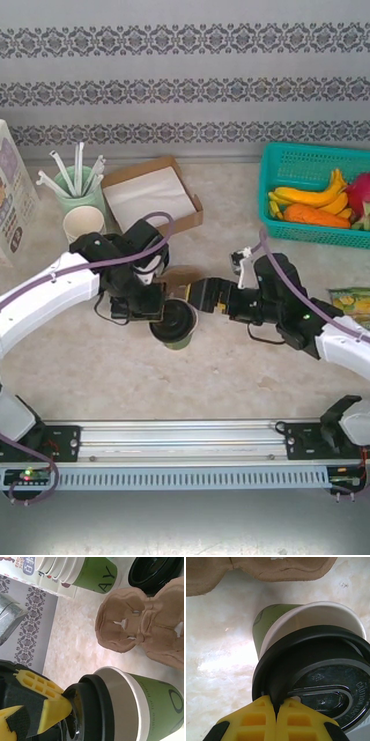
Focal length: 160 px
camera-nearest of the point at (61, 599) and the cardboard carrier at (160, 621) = the cardboard carrier at (160, 621)
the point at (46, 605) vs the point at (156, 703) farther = the point at (46, 605)
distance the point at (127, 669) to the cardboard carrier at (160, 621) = 10.8 centimeters
